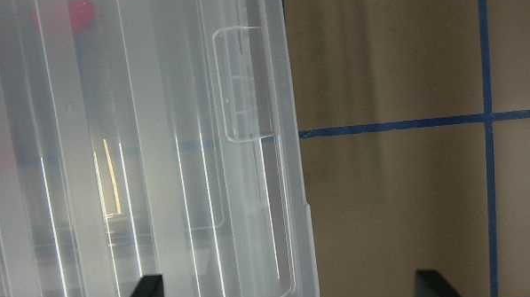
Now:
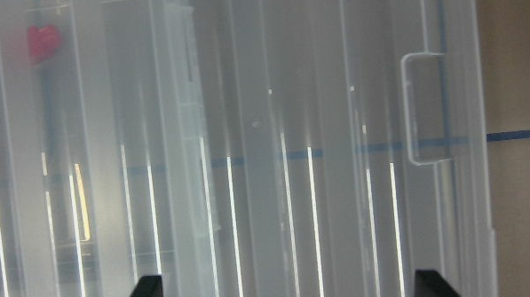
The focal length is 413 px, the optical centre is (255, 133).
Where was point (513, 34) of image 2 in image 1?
out of view
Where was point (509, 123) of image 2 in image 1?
out of view
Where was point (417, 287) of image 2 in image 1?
on the gripper
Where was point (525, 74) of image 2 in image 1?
out of view
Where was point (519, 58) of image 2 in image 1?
out of view
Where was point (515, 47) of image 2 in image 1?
out of view
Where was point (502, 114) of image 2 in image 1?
out of view
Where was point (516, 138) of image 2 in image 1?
out of view
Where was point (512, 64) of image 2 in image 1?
out of view
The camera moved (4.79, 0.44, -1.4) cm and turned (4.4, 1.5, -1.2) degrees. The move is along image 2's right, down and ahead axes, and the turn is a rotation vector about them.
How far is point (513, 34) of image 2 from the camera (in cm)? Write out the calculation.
In image 1: out of view, so can't triangulate
Depth ≈ 50.9 cm
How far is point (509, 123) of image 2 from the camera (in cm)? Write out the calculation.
In image 1: out of view, so can't triangulate
Depth ≈ 51.4 cm
